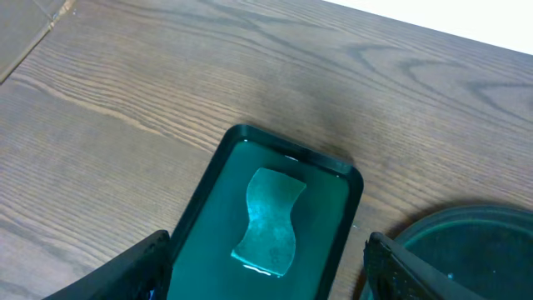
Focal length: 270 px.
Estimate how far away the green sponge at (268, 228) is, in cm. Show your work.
Actual size ≈ 11.9 cm
Opposite edges: (258, 272), (282, 173)
Size in the image = √((282 − 258)² + (272 − 173)²) = 102 px
Distance = focal length × actual size ÷ size in the image = 270 × 11.9 ÷ 102 = 31.5 cm
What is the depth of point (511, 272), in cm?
32.4
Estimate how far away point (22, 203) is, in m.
0.367
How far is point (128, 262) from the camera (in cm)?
7.1
